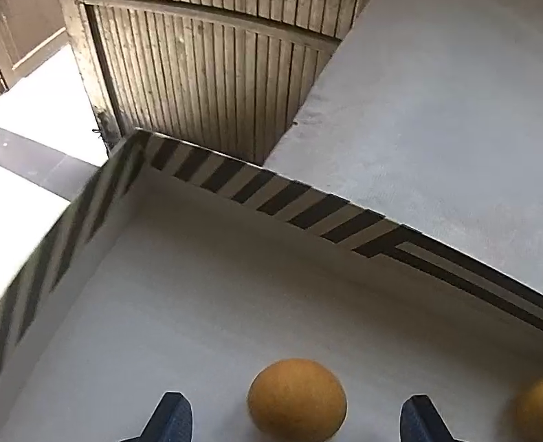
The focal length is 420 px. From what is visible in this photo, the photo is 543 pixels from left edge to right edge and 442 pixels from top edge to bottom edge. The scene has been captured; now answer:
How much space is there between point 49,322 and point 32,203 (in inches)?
48.48

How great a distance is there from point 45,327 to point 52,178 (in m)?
1.265

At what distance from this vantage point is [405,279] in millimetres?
136

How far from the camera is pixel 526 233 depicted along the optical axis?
0.563ft

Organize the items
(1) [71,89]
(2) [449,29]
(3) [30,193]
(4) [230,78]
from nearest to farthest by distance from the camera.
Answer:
(2) [449,29] < (4) [230,78] < (3) [30,193] < (1) [71,89]

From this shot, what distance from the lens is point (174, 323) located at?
139 millimetres

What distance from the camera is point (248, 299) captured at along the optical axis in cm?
14.4

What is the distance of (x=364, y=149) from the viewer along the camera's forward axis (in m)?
0.196

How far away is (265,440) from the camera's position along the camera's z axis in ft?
0.389

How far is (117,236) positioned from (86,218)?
2.1cm

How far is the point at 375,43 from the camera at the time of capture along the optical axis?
266mm

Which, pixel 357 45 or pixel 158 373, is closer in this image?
pixel 158 373

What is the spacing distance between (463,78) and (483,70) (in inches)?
0.96

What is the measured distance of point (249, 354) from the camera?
0.134 meters

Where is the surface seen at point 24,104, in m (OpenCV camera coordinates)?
(-0.969, -0.502, 1.440)

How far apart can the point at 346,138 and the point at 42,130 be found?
4.791 feet

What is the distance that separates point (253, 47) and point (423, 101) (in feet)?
1.800

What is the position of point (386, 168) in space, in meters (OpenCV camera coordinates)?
(0.052, -0.025, 0.189)

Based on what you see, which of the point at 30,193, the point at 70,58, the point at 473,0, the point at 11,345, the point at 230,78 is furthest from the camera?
the point at 70,58

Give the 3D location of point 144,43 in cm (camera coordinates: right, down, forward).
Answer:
(-26.2, -37.9, 80.6)

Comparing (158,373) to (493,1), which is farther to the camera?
(493,1)

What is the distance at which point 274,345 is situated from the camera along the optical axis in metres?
0.136

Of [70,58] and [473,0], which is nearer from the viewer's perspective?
[473,0]
